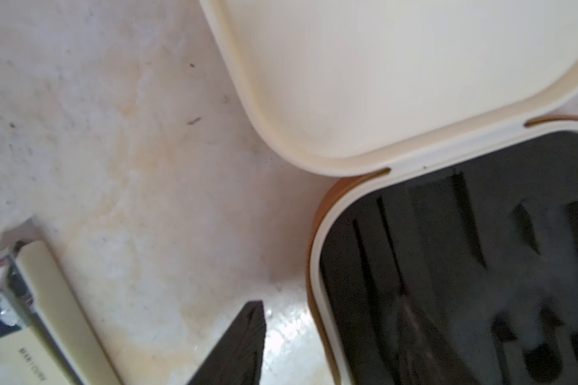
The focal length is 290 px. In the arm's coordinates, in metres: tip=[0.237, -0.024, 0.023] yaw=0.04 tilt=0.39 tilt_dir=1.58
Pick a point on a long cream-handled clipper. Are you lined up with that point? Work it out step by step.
Long cream-handled clipper: at (47, 331)
Spot straight below the gripper: (326, 316)
Gap right in the image ≈ -0.098 m
Gap up in the image ≈ -0.005 m
Image right, in the arm's axes = (cos(yaw), sin(yaw)) = (cos(0.04), sin(0.04)) = (0.999, 0.040)
Image up, in the arm's axes = (-sin(yaw), cos(yaw)) = (-0.040, 0.999)
Move = gap right × image right + gap up × image up = -0.098 × (0.999, 0.040) + (-0.005) × (-0.040, 0.999) = (-0.098, -0.009) m
New position = tip + move = (0.237, -0.024) + (-0.098, -0.009) = (0.139, -0.033) m
Length of the move = √((-0.098)² + (-0.009)²) = 0.098 m
Lined up (within 0.02 m)? 0.098 ≥ 0.02, so no
